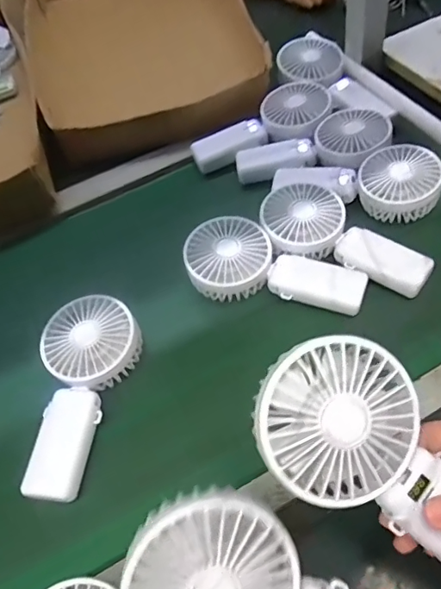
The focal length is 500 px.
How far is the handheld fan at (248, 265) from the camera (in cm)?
51.0
